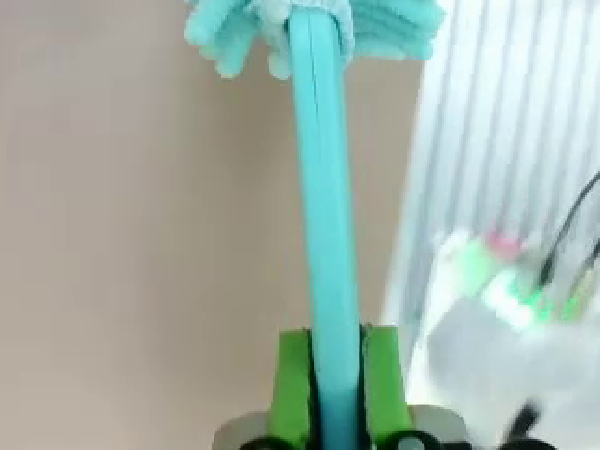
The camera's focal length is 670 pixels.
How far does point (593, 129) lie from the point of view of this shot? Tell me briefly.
Point (593, 129) sits 26.4 inches from the camera.

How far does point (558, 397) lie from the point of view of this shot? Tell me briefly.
Point (558, 397) sits 20.9 inches from the camera.

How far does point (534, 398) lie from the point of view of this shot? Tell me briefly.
Point (534, 398) sits 21.1 inches from the camera.

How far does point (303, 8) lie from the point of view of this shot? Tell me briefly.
Point (303, 8) sits 4.8 inches from the camera.

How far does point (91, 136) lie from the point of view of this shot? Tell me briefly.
Point (91, 136) sits 17.6 inches from the camera.

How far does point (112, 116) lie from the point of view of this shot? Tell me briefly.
Point (112, 116) sits 17.6 inches from the camera.

